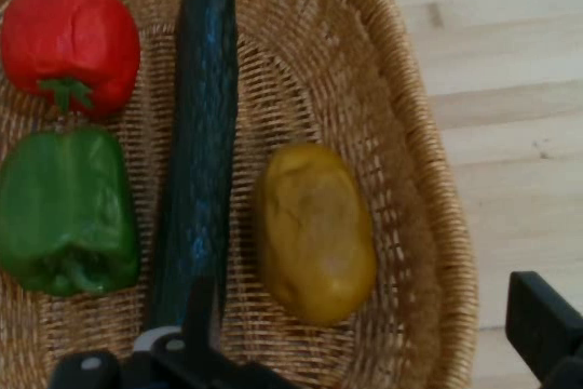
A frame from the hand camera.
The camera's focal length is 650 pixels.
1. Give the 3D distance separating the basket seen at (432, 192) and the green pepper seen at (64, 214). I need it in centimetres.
17.5
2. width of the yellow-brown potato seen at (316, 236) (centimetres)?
5.8
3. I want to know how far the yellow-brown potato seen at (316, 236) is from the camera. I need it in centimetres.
30.8
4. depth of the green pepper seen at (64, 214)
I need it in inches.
12.4
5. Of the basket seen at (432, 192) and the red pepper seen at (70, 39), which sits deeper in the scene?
red pepper
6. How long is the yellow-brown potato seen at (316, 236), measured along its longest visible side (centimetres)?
9.1
